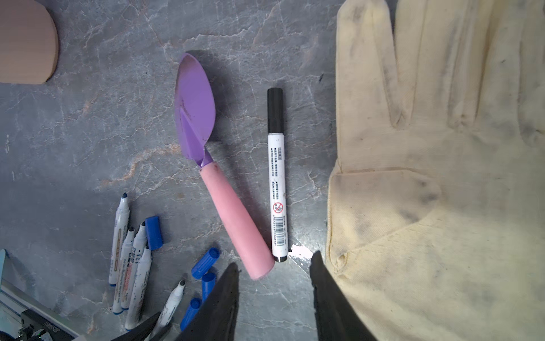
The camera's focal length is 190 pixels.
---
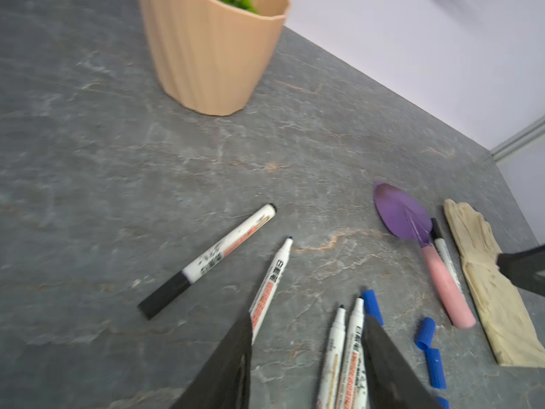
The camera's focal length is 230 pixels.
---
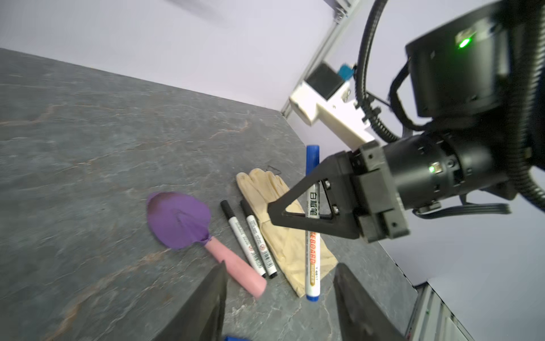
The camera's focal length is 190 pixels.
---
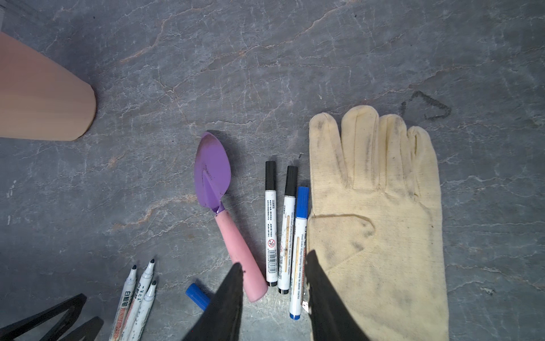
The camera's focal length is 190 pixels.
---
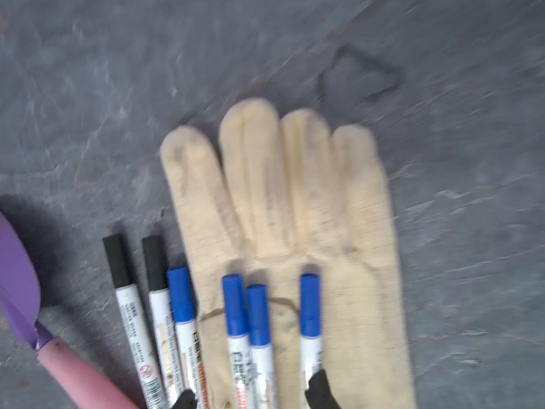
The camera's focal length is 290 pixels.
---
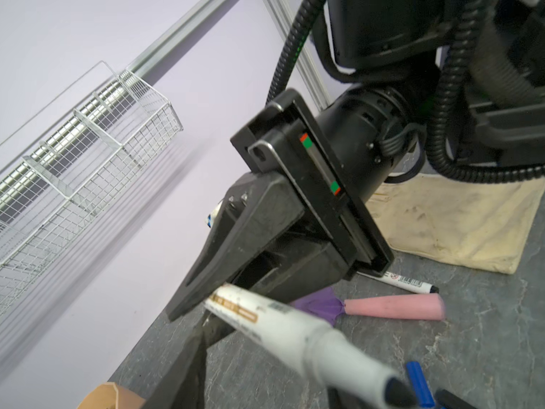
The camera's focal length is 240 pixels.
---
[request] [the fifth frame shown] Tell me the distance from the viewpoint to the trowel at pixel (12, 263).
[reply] 191 millimeters
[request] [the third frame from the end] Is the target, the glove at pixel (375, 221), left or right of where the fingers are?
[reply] right
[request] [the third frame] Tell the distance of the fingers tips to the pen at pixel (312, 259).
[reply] 84 millimeters
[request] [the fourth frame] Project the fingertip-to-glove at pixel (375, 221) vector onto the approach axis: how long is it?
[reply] 95 millimeters
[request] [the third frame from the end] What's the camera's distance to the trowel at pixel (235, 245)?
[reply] 221 millimeters
